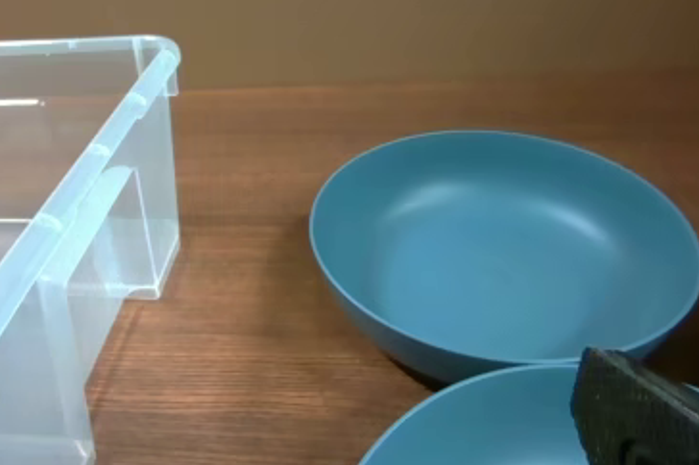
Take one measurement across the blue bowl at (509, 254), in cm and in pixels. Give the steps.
Physical size ≈ 19.3 cm
Edge pixels: (325, 273), (688, 224)
Size in pixels = √((688 − 325)² + (273 − 224)²) = 366 px
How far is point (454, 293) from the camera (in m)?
0.36
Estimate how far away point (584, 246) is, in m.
0.38
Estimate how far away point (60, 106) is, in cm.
39.5
